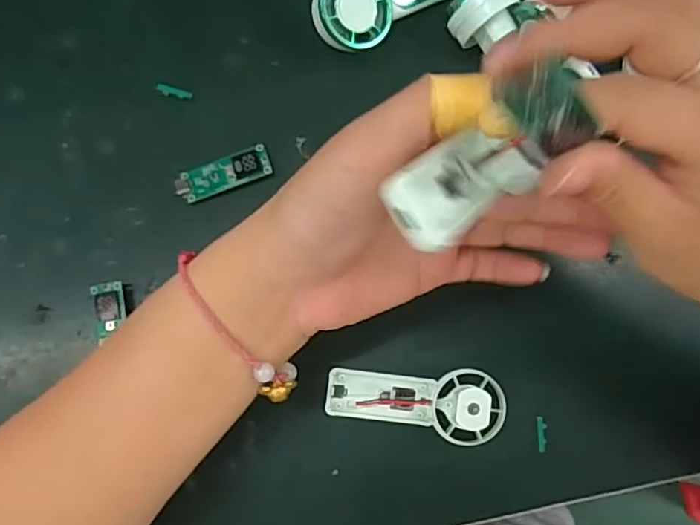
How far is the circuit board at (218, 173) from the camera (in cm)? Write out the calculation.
Edge pixels: (175, 193), (270, 158)
Actual size ≈ 5.6 cm
Size in the image = √((270 − 175)² + (193 − 158)²) = 101 px
Focal length ≈ 580 px
Depth = focal length × actual size / size in the image = 580 × 5.6 / 101 = 32.2 cm
